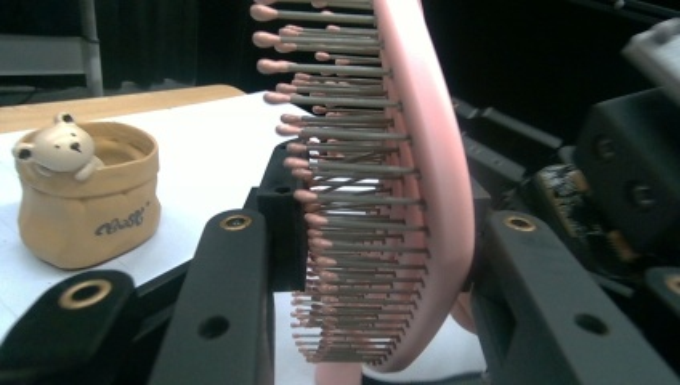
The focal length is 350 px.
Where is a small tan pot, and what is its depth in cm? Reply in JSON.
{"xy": [90, 218], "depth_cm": 22.0}
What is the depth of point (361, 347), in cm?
10.5
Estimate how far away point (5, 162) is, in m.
0.300
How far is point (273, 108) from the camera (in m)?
0.584
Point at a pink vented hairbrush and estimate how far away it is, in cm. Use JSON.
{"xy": [404, 233], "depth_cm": 8.3}
